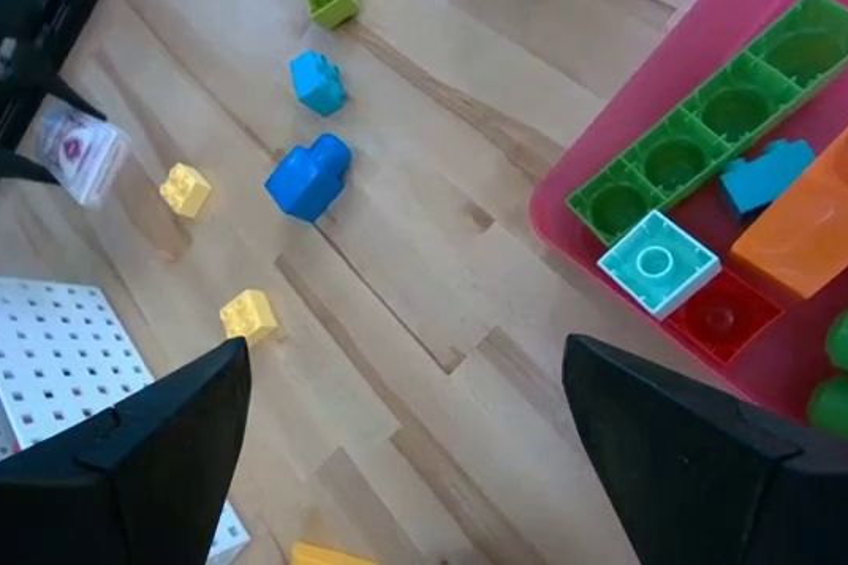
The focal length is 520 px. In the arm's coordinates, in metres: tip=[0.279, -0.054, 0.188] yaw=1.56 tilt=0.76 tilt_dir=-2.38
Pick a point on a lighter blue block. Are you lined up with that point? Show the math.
Lighter blue block: pixel (658, 263)
Going straight down, the gripper lands at: (591, 363)
Error right in the image ≈ 0.039 m
Error up in the image ≈ 0.041 m
Image right, in the arm's axes = (cos(yaw), sin(yaw)) = (cos(1.56), sin(1.56)) = (0.011, 1.000)
Image up, in the arm's axes = (-sin(yaw), cos(yaw)) = (-1.000, 0.011)
Move = error right · image right + error up · image up = 0.039 · (0.011, 1.000) + 0.041 · (-1.000, 0.011) = (-0.041, 0.039) m
Target = tip + move = (0.279, -0.054) + (-0.041, 0.039) = (0.238, -0.015) m
Distance to move = √((-0.041)² + 0.039²) = 0.057 m
Lined up (within 0.02 m)? 0.057 ≥ 0.02, so no
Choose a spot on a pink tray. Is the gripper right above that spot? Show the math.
Pink tray: pixel (780, 366)
Going straight down, the gripper lands at: (591, 363)
Error right in the image ≈ 0.079 m
Error up in the image ≈ 0.000 m
Image right, in the arm's axes = (cos(yaw), sin(yaw)) = (cos(1.56), sin(1.56)) = (0.011, 1.000)
Image up, in the arm's axes = (-sin(yaw), cos(yaw)) = (-1.000, 0.011)
Move = error right · image right + error up · image up = 0.079 · (0.011, 1.000) + 0.000 · (-1.000, 0.011) = (0.001, 0.079) m
Target = tip + move = (0.279, -0.054) + (0.001, 0.079) = (0.280, 0.025) m
Distance to move = √(0.001² + 0.079²) = 0.079 m
Lined up (within 0.02 m)? 0.079 ≥ 0.02, so no
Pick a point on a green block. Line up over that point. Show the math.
Green block: pixel (817, 38)
Going straight down, the gripper lands at: (591, 363)
Error right in the image ≈ 0.102 m
Error up in the image ≈ 0.135 m
Image right, in the arm's axes = (cos(yaw), sin(yaw)) = (cos(1.56), sin(1.56)) = (0.011, 1.000)
Image up, in the arm's axes = (-sin(yaw), cos(yaw)) = (-1.000, 0.011)
Move = error right · image right + error up · image up = 0.102 · (0.011, 1.000) + 0.135 · (-1.000, 0.011) = (-0.134, 0.103) m
Target = tip + move = (0.279, -0.054) + (-0.134, 0.103) = (0.145, 0.049) m
Distance to move = √((-0.134)² + 0.103²) = 0.169 m
Lined up already (within 0.02 m)? 0.169 ≥ 0.02, so no
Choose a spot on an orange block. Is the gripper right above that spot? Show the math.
Orange block: pixel (812, 233)
Going straight down, the gripper lands at: (591, 363)
Error right in the image ≈ 0.087 m
Error up in the image ≈ 0.047 m
Image right, in the arm's axes = (cos(yaw), sin(yaw)) = (cos(1.56), sin(1.56)) = (0.011, 1.000)
Image up, in the arm's axes = (-sin(yaw), cos(yaw)) = (-1.000, 0.011)
Move = error right · image right + error up · image up = 0.087 · (0.011, 1.000) + 0.047 · (-1.000, 0.011) = (-0.046, 0.088) m
Target = tip + move = (0.279, -0.054) + (-0.046, 0.088) = (0.233, 0.034) m
Distance to move = √((-0.046)² + 0.088²) = 0.099 m
Lined up (within 0.02 m)? 0.099 ≥ 0.02, so no
